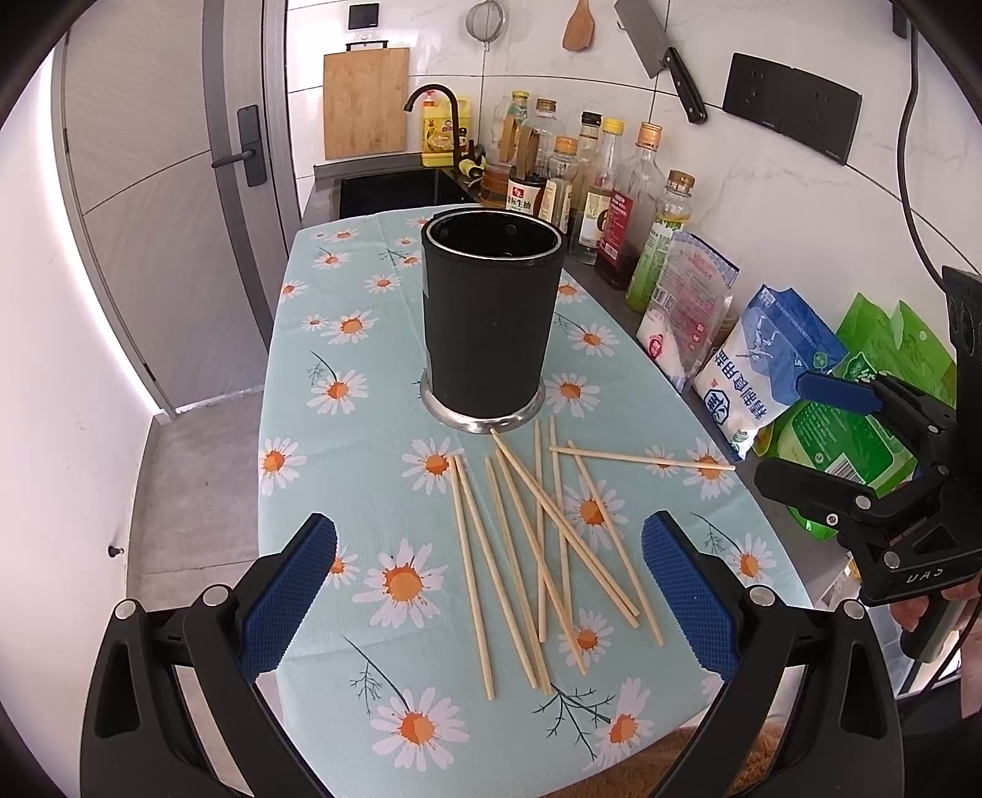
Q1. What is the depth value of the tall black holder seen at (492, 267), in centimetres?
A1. 22.6 cm.

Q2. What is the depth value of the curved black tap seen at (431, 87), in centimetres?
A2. 71.2 cm.

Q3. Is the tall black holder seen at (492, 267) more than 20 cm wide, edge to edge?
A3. No.

